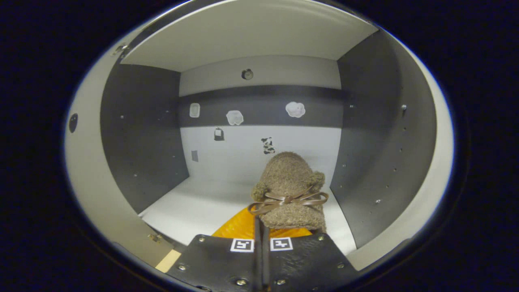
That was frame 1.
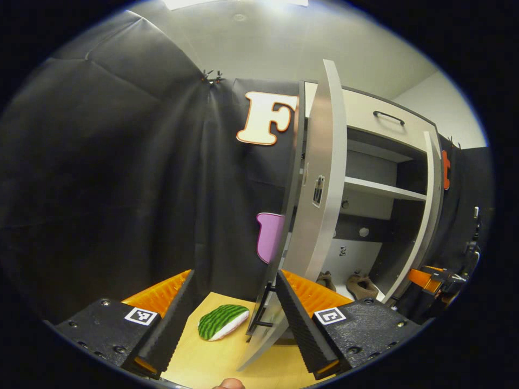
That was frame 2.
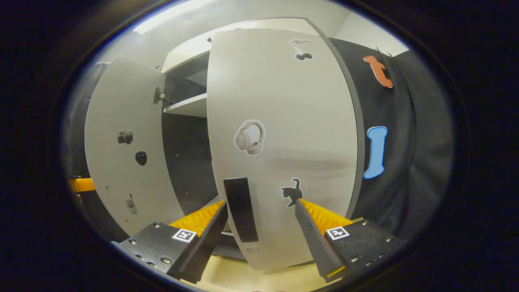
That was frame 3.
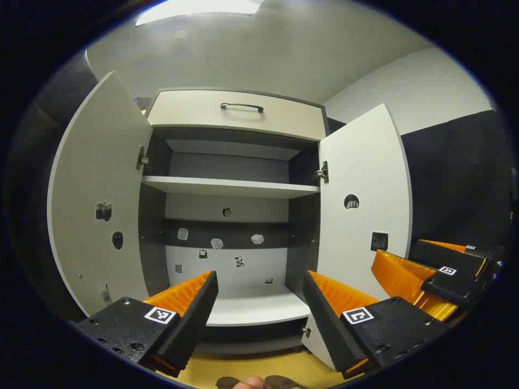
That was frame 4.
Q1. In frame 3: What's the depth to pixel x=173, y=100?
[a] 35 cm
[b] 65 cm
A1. [a] 35 cm

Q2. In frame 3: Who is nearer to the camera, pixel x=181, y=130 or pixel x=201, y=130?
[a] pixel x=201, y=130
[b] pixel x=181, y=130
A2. [b] pixel x=181, y=130

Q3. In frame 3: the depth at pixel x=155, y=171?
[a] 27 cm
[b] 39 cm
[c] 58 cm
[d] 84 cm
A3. [a] 27 cm

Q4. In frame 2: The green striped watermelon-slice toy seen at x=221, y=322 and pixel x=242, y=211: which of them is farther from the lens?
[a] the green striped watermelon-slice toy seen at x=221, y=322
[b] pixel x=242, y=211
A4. [b] pixel x=242, y=211

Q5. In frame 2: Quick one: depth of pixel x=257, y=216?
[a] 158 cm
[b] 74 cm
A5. [b] 74 cm

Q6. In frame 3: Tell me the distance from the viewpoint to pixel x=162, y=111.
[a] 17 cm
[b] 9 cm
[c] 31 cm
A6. [c] 31 cm

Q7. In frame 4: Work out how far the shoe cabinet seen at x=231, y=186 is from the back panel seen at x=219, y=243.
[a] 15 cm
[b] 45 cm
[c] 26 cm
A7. [b] 45 cm

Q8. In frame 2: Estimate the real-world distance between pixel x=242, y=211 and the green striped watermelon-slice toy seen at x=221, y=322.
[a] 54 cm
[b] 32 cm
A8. [a] 54 cm

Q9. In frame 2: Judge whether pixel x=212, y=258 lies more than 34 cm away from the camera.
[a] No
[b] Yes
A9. [b] Yes

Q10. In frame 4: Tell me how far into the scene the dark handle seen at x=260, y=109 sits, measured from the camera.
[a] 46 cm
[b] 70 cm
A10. [a] 46 cm

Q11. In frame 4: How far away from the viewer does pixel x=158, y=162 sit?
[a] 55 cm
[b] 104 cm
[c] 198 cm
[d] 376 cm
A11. [a] 55 cm

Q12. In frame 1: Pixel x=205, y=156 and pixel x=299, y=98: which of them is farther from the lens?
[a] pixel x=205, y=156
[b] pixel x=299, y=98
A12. [a] pixel x=205, y=156

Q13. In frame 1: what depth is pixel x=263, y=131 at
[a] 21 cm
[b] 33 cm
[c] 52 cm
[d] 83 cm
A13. [b] 33 cm

